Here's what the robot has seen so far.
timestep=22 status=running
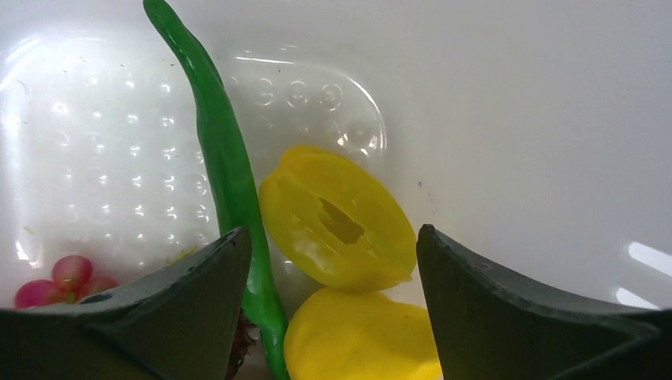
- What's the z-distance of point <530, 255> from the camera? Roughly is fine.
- 9 in.
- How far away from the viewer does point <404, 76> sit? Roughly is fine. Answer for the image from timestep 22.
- 7 in.
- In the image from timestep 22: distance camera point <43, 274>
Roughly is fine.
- 8 in.
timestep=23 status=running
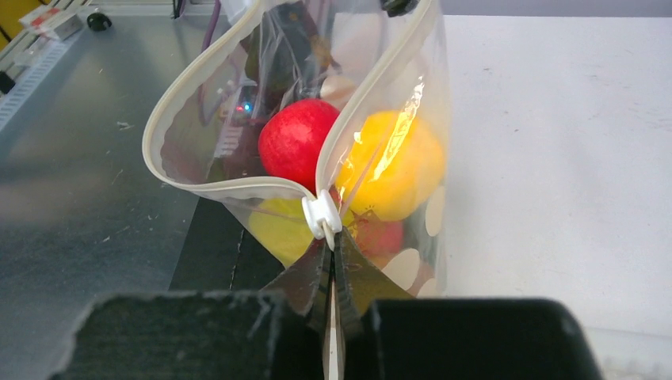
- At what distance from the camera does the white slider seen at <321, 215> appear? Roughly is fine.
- 5 in.
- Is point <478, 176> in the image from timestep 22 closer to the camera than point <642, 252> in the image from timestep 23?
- Yes.
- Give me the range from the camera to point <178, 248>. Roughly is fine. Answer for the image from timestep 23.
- 15 in.
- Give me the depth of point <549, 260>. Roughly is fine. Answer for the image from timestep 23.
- 14 in.
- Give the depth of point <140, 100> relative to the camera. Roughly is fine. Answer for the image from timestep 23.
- 21 in.
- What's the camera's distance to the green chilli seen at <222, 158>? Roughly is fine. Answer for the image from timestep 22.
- 6 in.
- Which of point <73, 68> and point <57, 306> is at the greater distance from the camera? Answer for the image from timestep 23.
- Point <73, 68>.
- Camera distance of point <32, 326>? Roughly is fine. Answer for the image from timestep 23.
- 13 in.
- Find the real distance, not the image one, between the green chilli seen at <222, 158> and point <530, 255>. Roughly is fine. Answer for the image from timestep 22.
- 8 in.
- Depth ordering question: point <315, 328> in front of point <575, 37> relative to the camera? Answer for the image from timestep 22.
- Yes.
